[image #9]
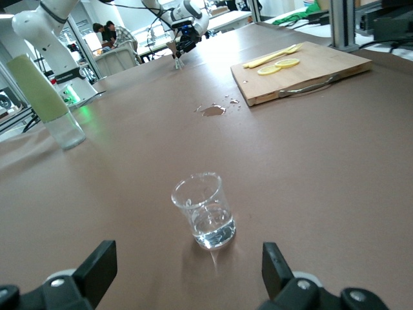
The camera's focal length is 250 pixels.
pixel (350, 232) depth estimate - 209 millimeters
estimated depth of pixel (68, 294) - 98 millimeters
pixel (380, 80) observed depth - 421 millimeters
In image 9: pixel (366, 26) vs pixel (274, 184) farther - pixel (366, 26)
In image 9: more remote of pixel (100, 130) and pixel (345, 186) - pixel (100, 130)
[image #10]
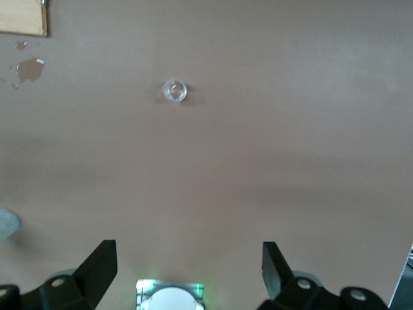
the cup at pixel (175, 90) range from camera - 589 millimeters
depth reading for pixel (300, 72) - 583 millimeters
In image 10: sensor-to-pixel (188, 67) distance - 577 millimeters
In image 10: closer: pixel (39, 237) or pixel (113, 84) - pixel (113, 84)
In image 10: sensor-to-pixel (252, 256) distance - 714 millimeters
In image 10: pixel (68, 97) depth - 590 millimeters
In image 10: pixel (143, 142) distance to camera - 621 millimeters
